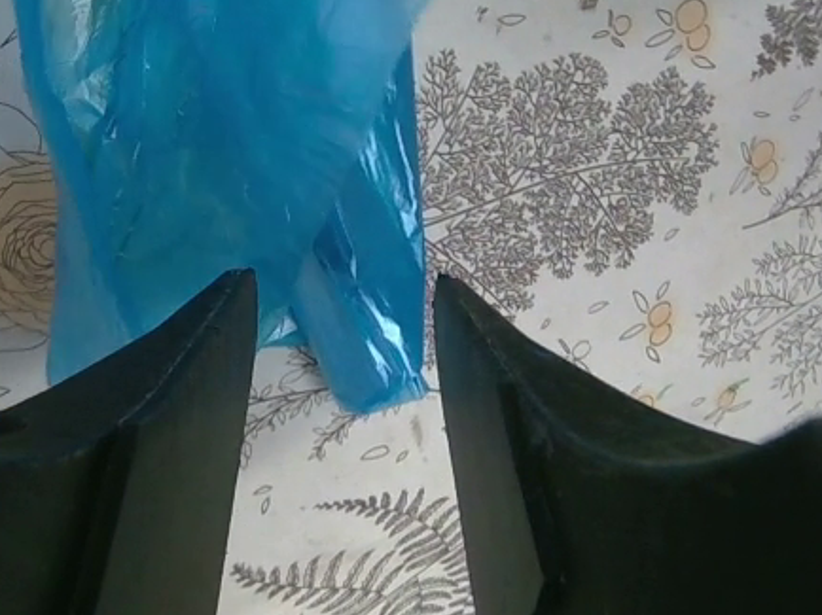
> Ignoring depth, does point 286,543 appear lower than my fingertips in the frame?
yes
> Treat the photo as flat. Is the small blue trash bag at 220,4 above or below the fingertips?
above
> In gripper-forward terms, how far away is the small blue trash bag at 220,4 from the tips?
38 millimeters
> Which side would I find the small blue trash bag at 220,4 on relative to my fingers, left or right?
left
